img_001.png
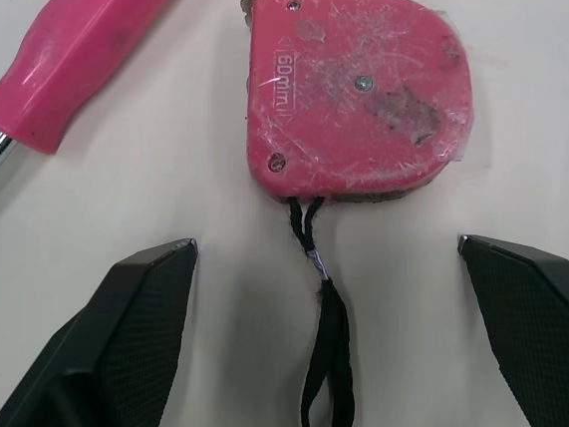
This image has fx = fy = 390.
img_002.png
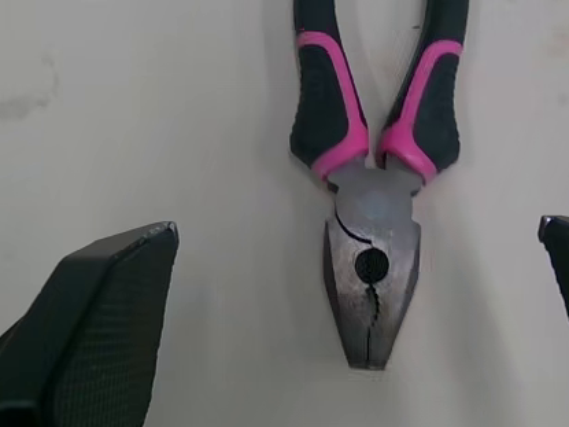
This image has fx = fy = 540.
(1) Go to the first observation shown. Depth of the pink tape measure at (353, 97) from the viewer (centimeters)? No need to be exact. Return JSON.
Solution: {"estimate_cm": 9}
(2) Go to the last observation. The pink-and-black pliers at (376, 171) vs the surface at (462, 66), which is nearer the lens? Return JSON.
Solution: {"estimate": "pink-and-black pliers at (376, 171)"}
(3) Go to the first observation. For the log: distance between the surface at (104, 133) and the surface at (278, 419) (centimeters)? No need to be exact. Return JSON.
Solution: {"estimate_cm": 9}
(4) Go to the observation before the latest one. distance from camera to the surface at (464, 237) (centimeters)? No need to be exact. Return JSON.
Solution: {"estimate_cm": 10}
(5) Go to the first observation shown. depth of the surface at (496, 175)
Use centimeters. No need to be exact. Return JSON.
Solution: {"estimate_cm": 10}
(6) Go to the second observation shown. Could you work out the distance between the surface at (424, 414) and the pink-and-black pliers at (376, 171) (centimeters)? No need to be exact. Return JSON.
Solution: {"estimate_cm": 7}
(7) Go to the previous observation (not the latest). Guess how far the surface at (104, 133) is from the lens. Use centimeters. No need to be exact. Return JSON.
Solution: {"estimate_cm": 11}
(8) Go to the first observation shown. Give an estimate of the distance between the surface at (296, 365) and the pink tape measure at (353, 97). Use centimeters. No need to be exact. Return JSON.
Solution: {"estimate_cm": 7}
